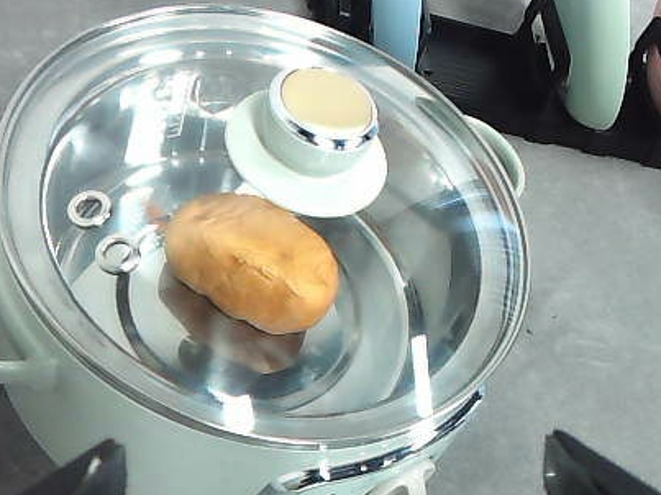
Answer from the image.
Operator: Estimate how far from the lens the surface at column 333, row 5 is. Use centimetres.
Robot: ~57.3 cm
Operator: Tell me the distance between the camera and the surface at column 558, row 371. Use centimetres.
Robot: ~51.0 cm
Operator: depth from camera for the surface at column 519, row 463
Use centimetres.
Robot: ~45.8 cm
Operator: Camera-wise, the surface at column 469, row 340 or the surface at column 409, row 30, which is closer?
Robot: the surface at column 469, row 340
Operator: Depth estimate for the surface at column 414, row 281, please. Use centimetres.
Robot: ~44.5 cm
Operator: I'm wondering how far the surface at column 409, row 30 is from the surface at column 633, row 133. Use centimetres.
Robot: ~27.0 cm
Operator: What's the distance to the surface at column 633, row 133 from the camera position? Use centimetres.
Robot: ~66.7 cm
